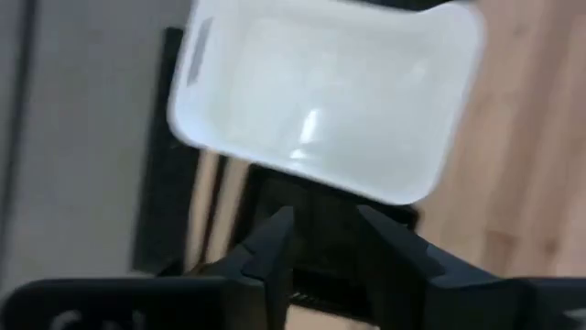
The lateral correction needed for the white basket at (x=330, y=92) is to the right.
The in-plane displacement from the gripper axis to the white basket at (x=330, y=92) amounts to 1.7 cm to the right and 3.1 cm up.
